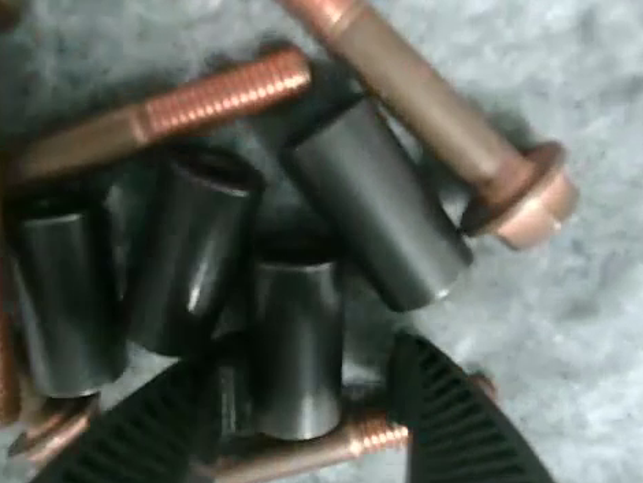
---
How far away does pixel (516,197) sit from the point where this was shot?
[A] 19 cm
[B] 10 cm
[B] 10 cm
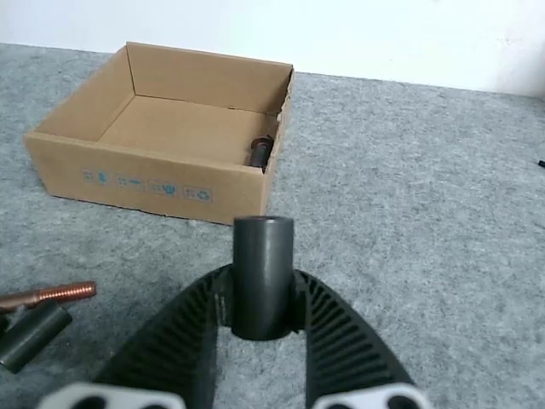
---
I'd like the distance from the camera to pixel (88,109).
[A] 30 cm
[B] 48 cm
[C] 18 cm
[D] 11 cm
[A] 30 cm
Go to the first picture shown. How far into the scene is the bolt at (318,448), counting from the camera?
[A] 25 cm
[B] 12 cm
[B] 12 cm
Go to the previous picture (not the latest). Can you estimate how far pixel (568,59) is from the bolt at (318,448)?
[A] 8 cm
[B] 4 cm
[A] 8 cm
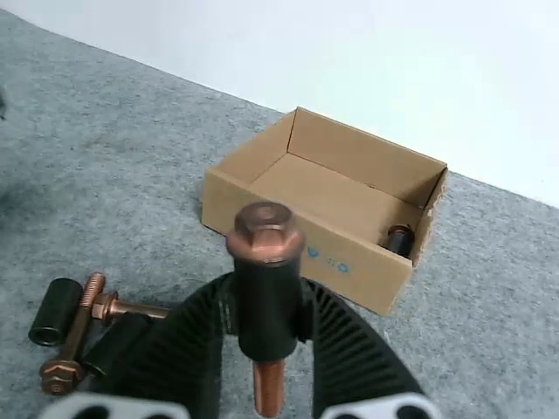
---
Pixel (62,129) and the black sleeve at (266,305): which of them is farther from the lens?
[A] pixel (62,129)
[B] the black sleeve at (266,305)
[A] pixel (62,129)
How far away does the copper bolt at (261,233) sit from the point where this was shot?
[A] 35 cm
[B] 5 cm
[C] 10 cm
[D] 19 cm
[C] 10 cm
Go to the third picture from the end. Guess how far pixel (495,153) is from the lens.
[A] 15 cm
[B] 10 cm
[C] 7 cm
[B] 10 cm
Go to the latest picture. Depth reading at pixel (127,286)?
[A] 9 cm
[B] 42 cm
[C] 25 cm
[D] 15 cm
[C] 25 cm
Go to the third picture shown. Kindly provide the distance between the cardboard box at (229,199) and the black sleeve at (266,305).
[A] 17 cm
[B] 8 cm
[A] 17 cm
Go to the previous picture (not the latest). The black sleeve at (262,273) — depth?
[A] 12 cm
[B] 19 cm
[A] 12 cm
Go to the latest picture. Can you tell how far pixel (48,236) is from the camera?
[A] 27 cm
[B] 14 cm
[A] 27 cm
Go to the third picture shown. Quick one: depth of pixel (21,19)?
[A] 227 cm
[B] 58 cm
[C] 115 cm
[B] 58 cm
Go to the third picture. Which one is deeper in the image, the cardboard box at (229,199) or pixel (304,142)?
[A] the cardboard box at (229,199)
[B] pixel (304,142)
[B] pixel (304,142)
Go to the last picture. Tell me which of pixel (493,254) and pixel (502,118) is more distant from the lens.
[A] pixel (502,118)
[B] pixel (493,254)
[A] pixel (502,118)
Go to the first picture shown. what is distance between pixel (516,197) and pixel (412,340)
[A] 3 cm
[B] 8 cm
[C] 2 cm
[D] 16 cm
[A] 3 cm
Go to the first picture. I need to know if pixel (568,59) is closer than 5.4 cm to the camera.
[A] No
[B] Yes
[A] No
